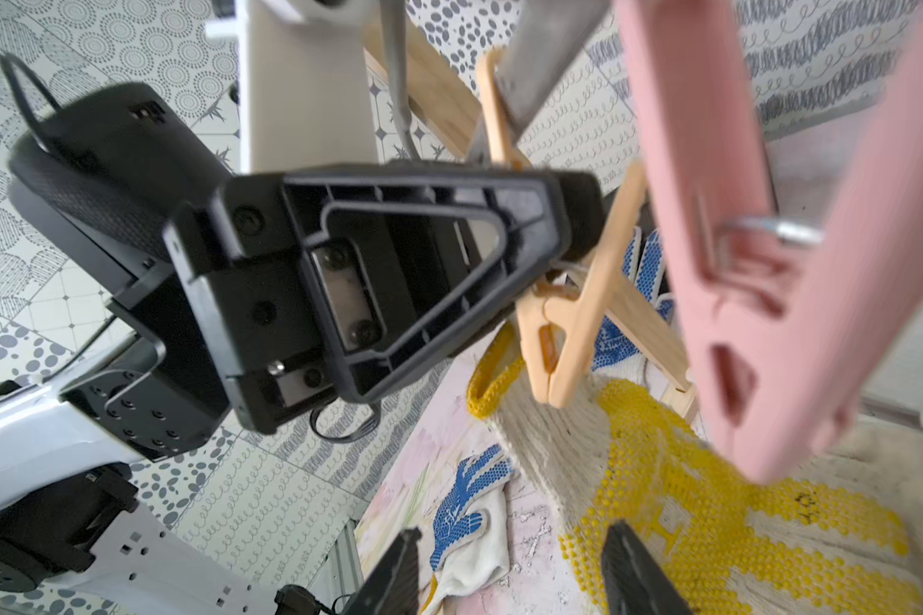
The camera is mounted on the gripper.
Along the image's horizontal axis, which side of the jaws does the yellow-dotted glove at (786, 561) fall on?
Options: left | right
right
Moving the yellow-dotted glove at (786, 561) toward the blue-dotted glove at (483, 471): is that a move to the left or to the right in this view?
Options: left | right
left
compared to the blue-dotted glove at (483, 471), is the yellow-dotted glove at (786, 561) farther from or closer to the camera?
Options: farther | closer
closer
In the camera frame, which vertical direction should the end effector take to avoid the yellow-dotted glove at (786, 561): down or up?
Options: up | down
up
